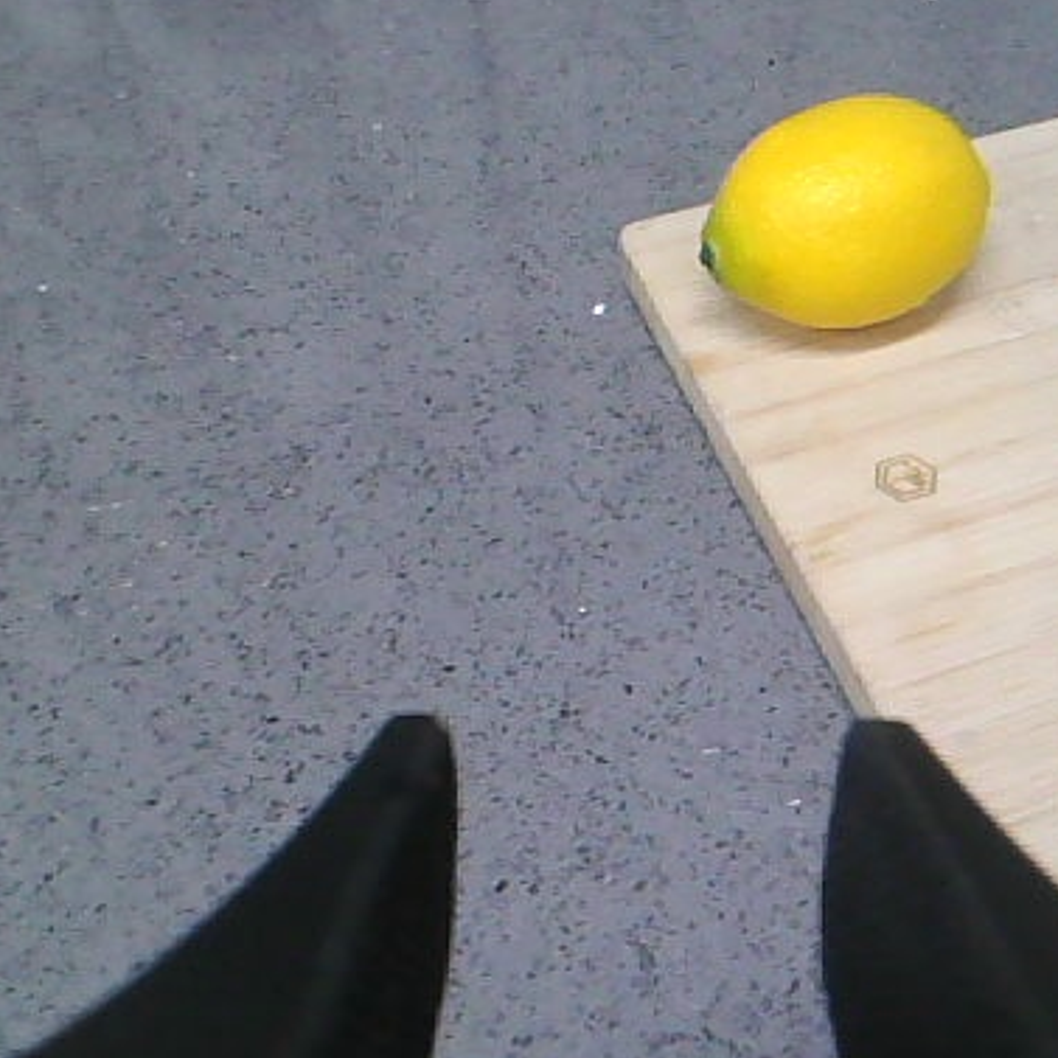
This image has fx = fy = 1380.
Input: Is the lemon's width under 5.5 centimetres? (yes/no)
Output: No
